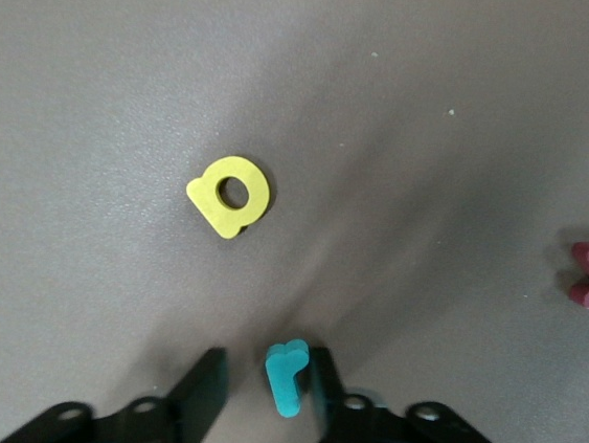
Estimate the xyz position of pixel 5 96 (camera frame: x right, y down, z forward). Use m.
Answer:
(-0.101, -0.043, 0.138)

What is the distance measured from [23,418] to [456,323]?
6.61 inches

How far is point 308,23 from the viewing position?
0.459 ft

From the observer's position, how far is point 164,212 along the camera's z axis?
0.145 meters

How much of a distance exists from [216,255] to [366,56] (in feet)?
0.292

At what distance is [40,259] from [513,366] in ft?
0.600

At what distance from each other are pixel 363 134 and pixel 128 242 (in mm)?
93

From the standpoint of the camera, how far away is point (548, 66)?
145mm

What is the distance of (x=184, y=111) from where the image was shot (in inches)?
5.57

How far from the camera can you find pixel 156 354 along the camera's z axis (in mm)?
151

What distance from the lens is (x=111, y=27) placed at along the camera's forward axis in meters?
0.137

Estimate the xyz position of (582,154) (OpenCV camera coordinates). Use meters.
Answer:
(0.107, -0.025, 0.150)

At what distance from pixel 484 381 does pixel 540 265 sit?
50 mm

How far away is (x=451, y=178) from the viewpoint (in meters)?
0.148

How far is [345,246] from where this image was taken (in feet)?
0.491

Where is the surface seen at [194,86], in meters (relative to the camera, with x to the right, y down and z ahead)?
(-0.035, -0.047, 0.141)

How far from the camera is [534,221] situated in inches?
5.97

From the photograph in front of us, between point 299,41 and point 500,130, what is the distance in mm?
79
